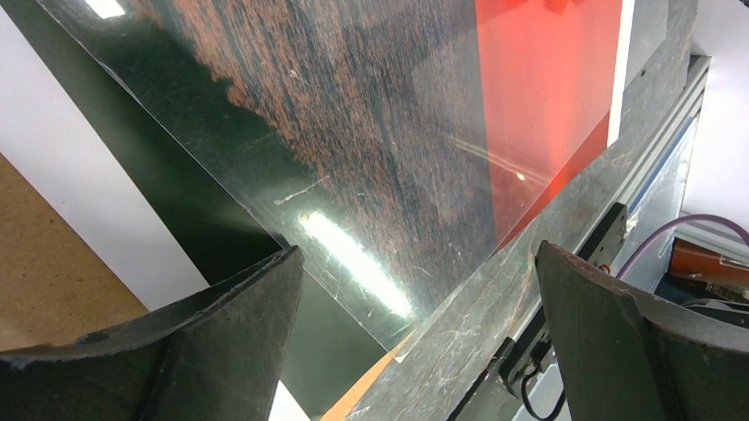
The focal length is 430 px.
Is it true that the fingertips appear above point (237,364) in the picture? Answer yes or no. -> yes
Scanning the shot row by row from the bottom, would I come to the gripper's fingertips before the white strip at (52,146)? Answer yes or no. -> yes
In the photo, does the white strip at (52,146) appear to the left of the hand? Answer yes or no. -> yes
